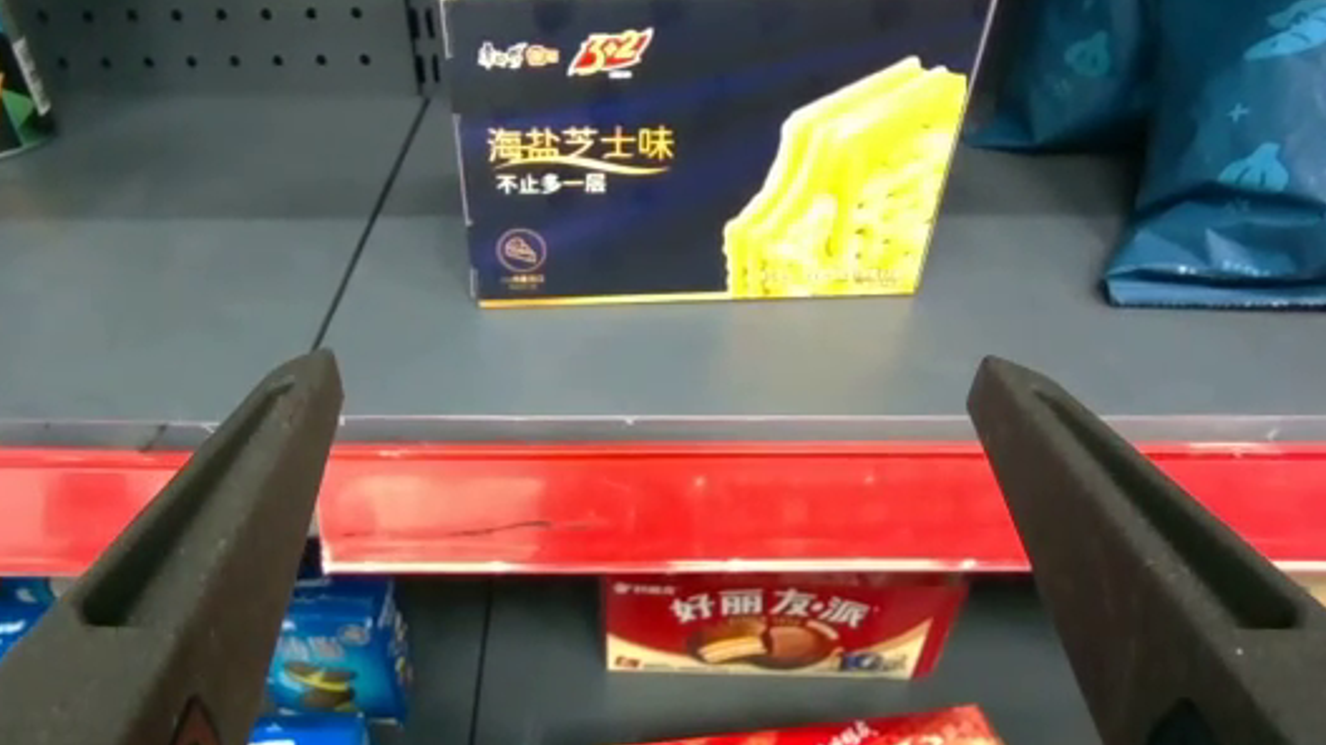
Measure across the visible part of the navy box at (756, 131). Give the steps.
Actual size ≈ 17.1 cm
Endpoints: (457, 140), (960, 126)
Size in the image = sqrt((960 - 457)^2 + (140 - 126)^2) = 503 px
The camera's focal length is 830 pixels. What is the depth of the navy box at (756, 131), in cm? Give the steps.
Distance = focal length * actual size / size in the image = 830 * 17.1 / 503 = 28.2 cm
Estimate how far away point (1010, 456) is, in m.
0.116
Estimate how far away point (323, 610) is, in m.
0.540
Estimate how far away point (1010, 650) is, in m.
0.657
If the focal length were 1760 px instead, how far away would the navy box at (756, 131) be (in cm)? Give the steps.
Distance = focal length * actual size / size in the image = 1760 * 17.1 / 503 = 59.8 cm
